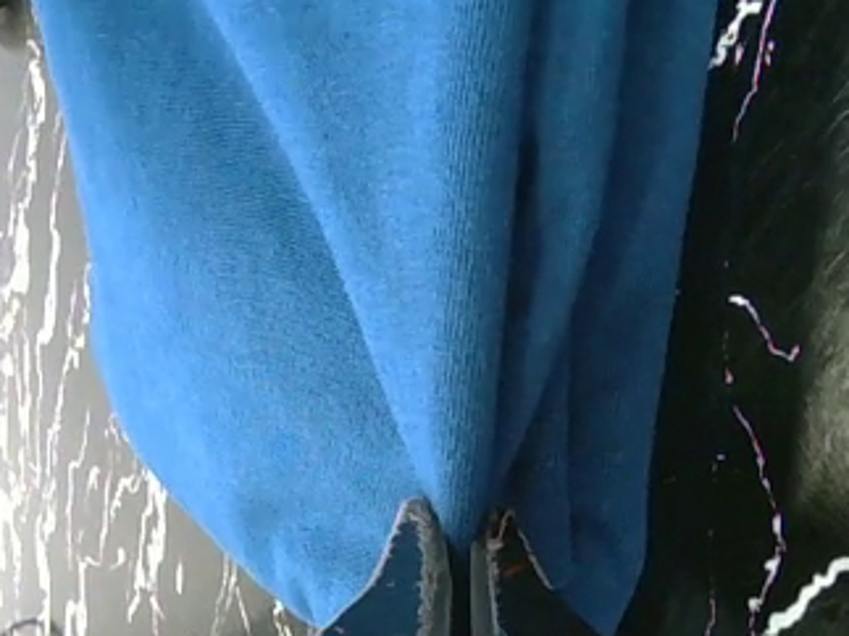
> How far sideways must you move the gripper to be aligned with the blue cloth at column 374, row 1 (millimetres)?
left 11
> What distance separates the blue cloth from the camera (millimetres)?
134
